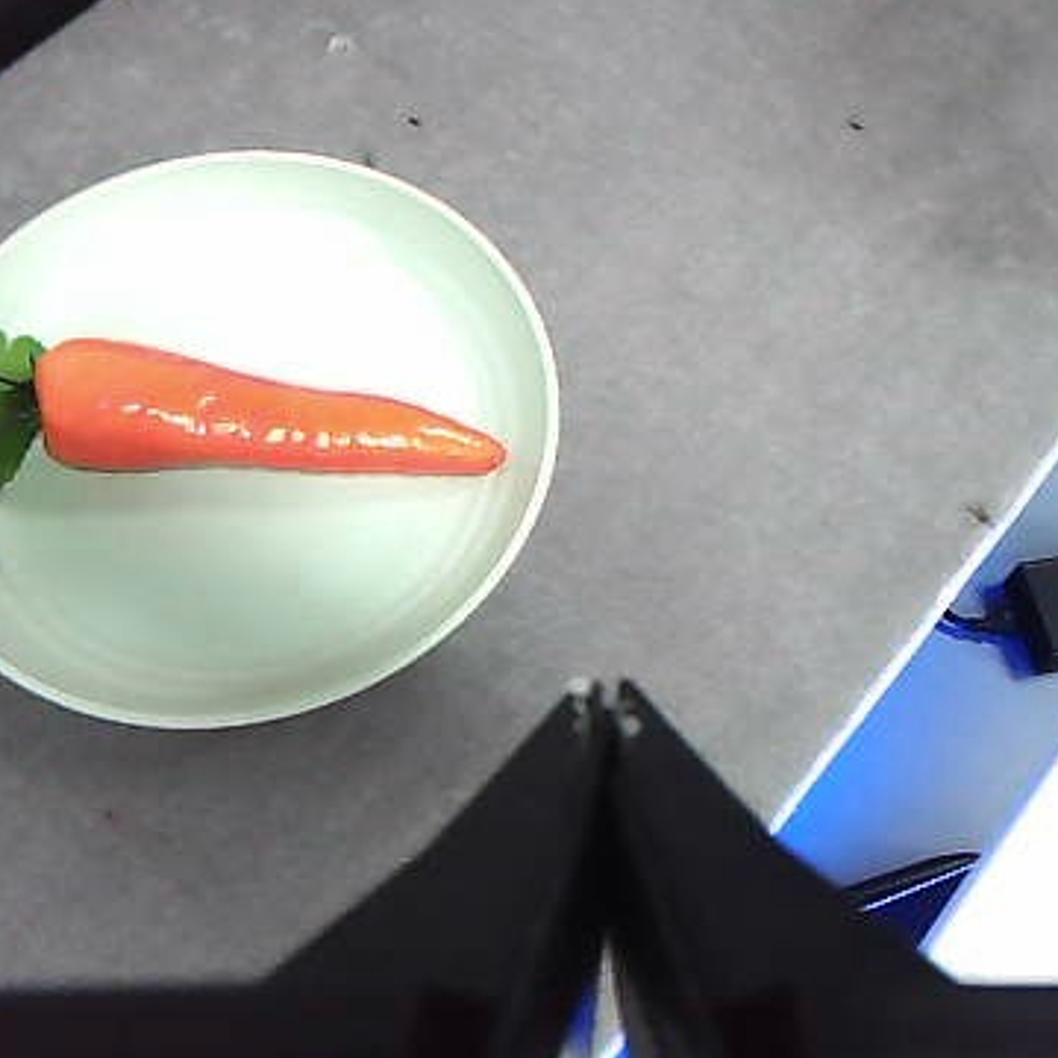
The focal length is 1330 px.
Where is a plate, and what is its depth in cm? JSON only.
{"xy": [180, 601], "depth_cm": 41.0}
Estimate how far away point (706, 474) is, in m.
0.441
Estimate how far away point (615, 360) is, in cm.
45.9
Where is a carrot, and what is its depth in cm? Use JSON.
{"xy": [121, 404], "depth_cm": 40.0}
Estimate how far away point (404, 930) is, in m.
0.084
